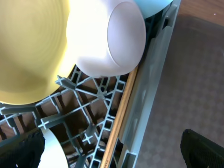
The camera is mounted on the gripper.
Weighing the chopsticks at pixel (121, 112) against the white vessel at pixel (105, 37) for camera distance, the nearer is the white vessel.
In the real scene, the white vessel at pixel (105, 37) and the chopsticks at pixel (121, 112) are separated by 12.9 centimetres, point to point.
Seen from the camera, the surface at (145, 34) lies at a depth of 21.6 centimetres.
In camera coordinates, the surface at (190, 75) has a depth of 28.2 centimetres.
